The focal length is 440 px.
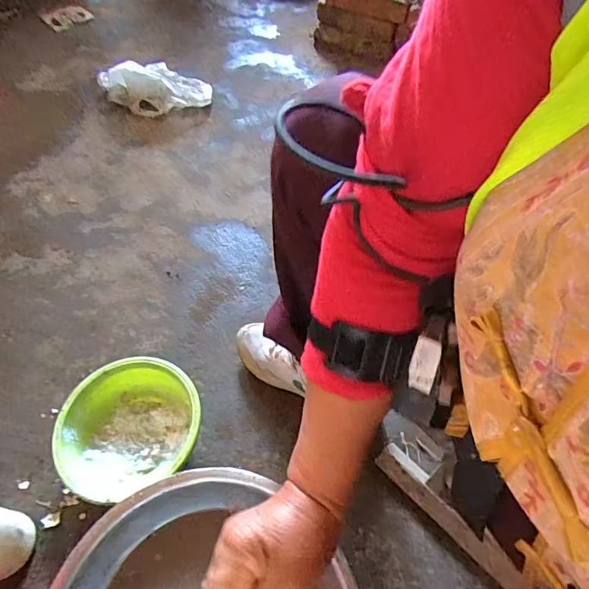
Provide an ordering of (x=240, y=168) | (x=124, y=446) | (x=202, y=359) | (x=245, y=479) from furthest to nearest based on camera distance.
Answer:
1. (x=240, y=168)
2. (x=202, y=359)
3. (x=124, y=446)
4. (x=245, y=479)

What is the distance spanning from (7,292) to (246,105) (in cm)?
68.7

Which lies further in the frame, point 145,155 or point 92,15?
point 92,15

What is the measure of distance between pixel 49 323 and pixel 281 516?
24.46 inches

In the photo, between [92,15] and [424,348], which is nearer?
[424,348]

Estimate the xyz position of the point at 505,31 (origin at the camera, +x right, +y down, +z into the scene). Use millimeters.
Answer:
(76, -95, 161)

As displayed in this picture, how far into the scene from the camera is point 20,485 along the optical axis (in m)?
0.616

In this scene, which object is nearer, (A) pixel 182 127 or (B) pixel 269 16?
(A) pixel 182 127

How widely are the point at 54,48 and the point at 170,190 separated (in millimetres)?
809

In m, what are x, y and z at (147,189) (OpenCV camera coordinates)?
(-0.309, -0.221, 0.934)

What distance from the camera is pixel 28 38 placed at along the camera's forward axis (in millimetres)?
1311

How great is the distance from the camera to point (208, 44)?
1.239m

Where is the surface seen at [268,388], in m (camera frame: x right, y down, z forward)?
(-0.041, 0.146, 0.688)

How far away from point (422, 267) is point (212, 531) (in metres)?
0.463

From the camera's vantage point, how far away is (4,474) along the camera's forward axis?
62.9 centimetres

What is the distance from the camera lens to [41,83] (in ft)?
3.704

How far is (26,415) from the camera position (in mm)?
678

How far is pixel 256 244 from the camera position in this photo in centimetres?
85.8

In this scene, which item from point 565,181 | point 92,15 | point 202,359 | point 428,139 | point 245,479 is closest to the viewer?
point 565,181

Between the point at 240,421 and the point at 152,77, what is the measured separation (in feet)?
2.686

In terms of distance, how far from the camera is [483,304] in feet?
0.594

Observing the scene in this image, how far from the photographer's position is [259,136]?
41.53 inches

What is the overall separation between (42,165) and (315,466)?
3.154ft
